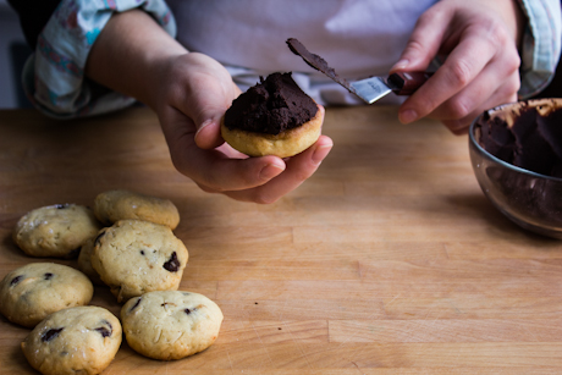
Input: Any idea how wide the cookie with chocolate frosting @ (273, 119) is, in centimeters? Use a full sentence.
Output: To fit around the cookie with chocolate frosting @ (273, 119), the fingers should spread 6.4 cm.
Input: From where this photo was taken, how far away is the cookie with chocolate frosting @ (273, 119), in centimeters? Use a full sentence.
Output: The z-distance from the camera to the cookie with chocolate frosting @ (273, 119) is 43.8 cm.
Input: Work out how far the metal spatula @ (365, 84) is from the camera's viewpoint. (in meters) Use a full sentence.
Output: Seen from the camera, the metal spatula @ (365, 84) lies at a depth of 0.521 m.
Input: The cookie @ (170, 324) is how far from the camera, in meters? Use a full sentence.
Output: The camera sees the cookie @ (170, 324) at a depth of 0.441 m.
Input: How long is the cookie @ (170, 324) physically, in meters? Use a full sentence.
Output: The overall length of the cookie @ (170, 324) works out to 0.060 m.
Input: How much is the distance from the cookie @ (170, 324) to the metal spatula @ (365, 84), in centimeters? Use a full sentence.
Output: The distance of the cookie @ (170, 324) from the metal spatula @ (365, 84) is about 22.1 cm.
